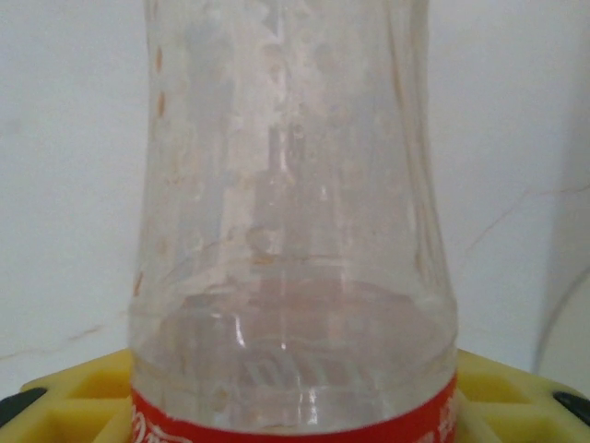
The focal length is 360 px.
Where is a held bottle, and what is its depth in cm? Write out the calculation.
Location: (293, 230)
Opposite edges: (143, 221), (437, 221)
Apparent size = 437 − 143 = 294 px
Actual size ≈ 16.0 cm
Depth = focal length × actual size ÷ apparent size = 360 × 16.0 ÷ 294 = 19.6 cm
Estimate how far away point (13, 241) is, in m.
0.19
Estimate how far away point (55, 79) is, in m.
0.19
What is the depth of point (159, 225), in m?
0.20
